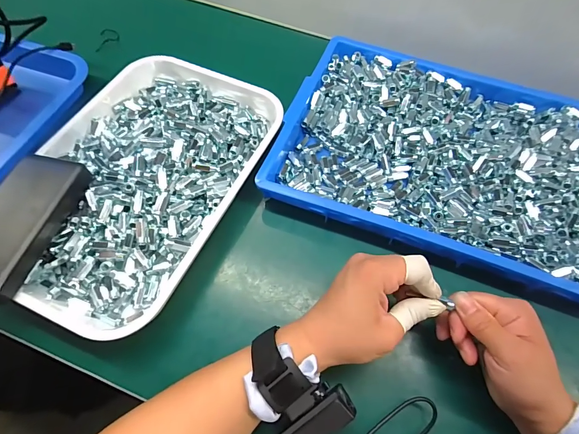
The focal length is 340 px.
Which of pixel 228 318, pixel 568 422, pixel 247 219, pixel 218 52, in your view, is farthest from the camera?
pixel 218 52

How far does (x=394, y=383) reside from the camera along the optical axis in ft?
1.09

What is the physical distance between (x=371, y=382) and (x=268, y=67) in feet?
1.95

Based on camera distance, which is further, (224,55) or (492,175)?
(224,55)

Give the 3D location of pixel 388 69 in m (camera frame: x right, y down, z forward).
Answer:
(0.147, -0.219, 0.487)

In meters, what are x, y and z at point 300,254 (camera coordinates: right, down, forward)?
(0.014, 0.044, 0.390)

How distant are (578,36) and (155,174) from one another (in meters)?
0.63

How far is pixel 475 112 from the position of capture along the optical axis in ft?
1.51

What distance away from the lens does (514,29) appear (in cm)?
54.1

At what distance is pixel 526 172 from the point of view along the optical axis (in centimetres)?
39.4

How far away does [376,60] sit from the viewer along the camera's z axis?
493mm

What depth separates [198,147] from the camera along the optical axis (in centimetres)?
41.7

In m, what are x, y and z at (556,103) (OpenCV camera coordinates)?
(0.369, -0.157, 0.436)

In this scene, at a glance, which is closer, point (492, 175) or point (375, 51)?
point (492, 175)

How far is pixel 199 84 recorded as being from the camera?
49.6 centimetres

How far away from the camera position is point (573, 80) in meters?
0.50

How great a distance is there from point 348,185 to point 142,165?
246 mm

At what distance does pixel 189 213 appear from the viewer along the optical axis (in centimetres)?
39.6

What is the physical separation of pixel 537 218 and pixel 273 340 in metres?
0.32

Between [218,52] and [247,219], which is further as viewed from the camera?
[218,52]

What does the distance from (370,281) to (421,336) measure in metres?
0.12

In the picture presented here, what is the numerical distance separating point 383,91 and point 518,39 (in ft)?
0.96

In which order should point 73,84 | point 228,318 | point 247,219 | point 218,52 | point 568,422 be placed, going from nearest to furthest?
point 568,422 → point 228,318 → point 247,219 → point 73,84 → point 218,52
